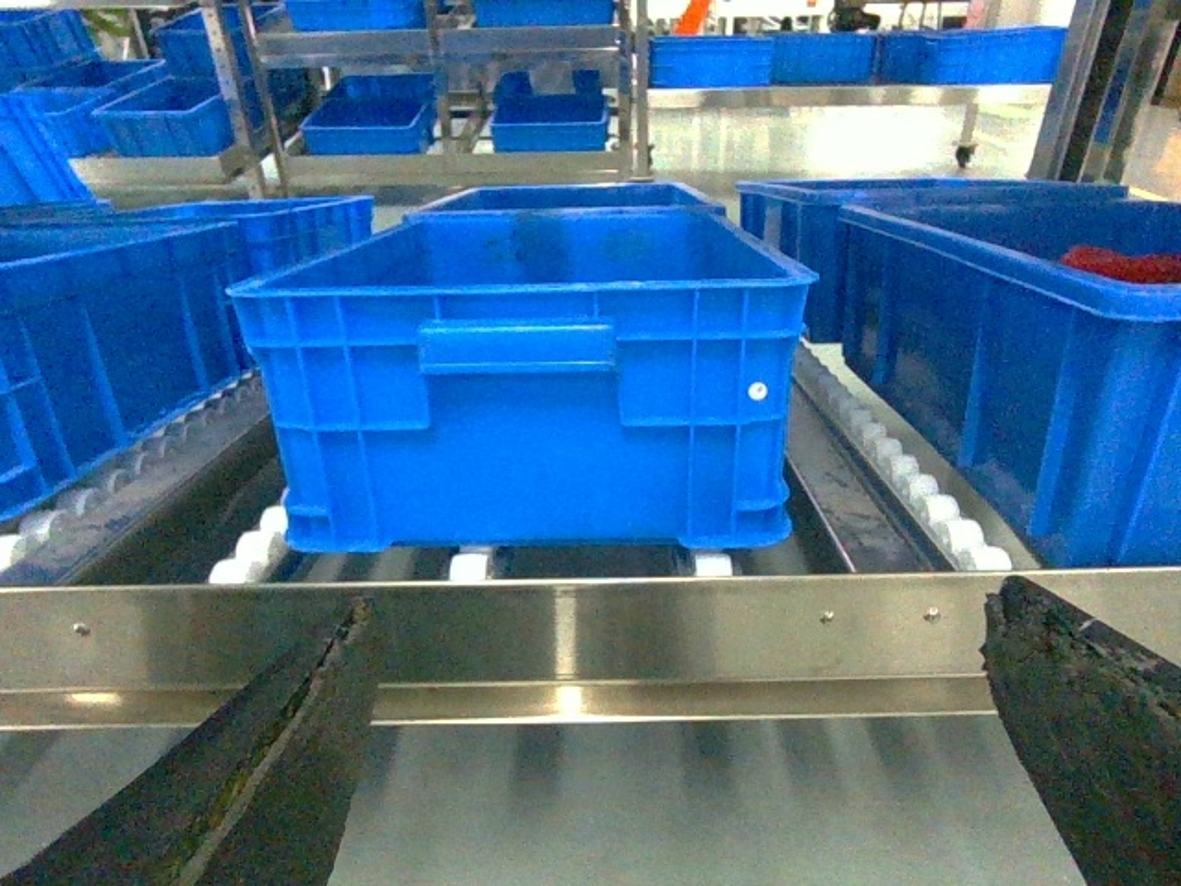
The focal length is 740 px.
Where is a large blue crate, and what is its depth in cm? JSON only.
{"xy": [572, 377], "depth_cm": 40.6}
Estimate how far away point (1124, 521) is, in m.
0.41
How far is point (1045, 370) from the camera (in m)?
0.43
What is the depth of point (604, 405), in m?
0.41
